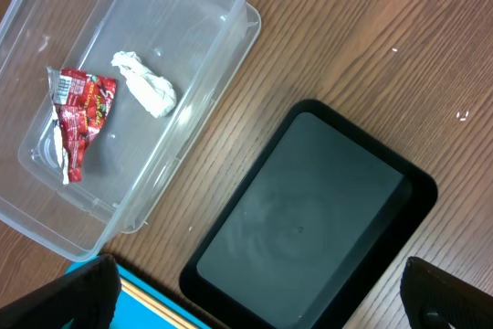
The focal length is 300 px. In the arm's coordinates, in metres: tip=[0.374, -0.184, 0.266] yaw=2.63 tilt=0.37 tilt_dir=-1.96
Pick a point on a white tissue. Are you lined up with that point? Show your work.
White tissue: pixel (150, 87)
Where the gripper would land: (270, 177)
Offset right in the image ≈ -0.137 m
Offset up in the image ≈ 0.105 m
Image right, in the arm's axes = (cos(yaw), sin(yaw)) = (cos(2.63), sin(2.63)) = (-0.872, 0.490)
Image up, in the arm's axes = (-sin(yaw), cos(yaw)) = (-0.490, -0.872)
Move = offset right × image right + offset up × image up = -0.137 × (-0.872, 0.490) + 0.105 × (-0.490, -0.872) = (0.068, -0.159) m
Goal = tip + move = (0.374, -0.184) + (0.068, -0.159) = (0.442, -0.343) m
Distance to move = √(0.068² + (-0.159)²) = 0.173 m
Lined up (within 0.02 m)? 0.173 ≥ 0.02, so no
